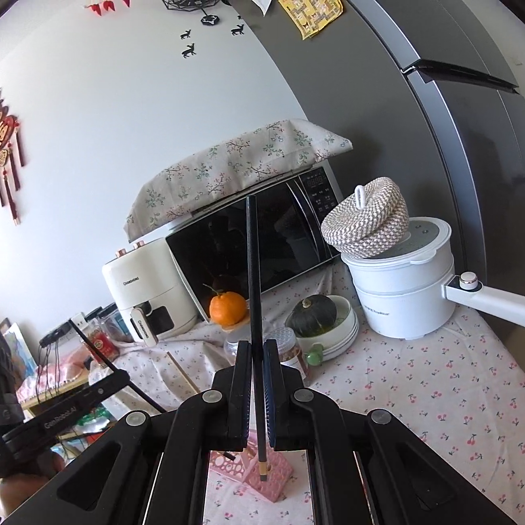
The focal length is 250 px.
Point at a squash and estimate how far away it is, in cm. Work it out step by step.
Location: (228, 307)
Edges: (218, 324), (227, 291)
Size in pixels = sqrt((227 - 218)^2 + (324 - 291)^2) = 34 px
True size ≈ 7.2 cm
Distance = focal length * true size / size in pixels = 250 * 7.2 / 34 = 52.9 cm
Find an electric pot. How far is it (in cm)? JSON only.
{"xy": [408, 286], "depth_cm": 36.1}
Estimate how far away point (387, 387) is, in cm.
35.3
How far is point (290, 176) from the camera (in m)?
0.578
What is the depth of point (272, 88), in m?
0.770
